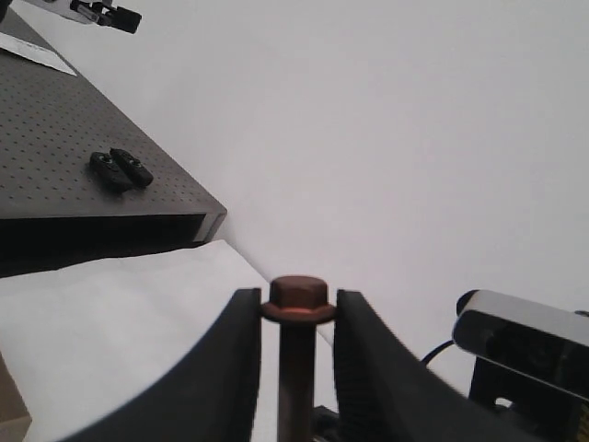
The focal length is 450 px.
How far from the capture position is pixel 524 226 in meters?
0.64

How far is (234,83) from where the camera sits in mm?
860

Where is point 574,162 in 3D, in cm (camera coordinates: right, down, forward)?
(37.2, -5.2, 61.1)

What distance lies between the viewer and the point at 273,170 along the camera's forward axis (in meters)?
0.83

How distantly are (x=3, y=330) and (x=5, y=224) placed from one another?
0.419ft

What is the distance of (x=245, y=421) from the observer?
0.09 m

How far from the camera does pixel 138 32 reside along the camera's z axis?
967 millimetres

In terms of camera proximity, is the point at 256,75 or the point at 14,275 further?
the point at 256,75

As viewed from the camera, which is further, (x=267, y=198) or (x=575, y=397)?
(x=267, y=198)

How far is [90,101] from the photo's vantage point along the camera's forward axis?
0.94 meters

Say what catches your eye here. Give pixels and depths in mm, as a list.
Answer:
- copper bolt (296, 368): 119 mm

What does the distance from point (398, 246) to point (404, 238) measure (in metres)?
0.02

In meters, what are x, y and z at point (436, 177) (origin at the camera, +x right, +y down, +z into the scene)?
(0.216, -0.037, 0.695)

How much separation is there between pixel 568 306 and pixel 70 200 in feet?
2.27

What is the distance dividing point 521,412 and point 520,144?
1.690 feet

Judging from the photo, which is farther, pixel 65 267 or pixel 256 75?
pixel 256 75

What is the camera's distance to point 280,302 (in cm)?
11.8

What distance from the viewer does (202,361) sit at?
81 millimetres
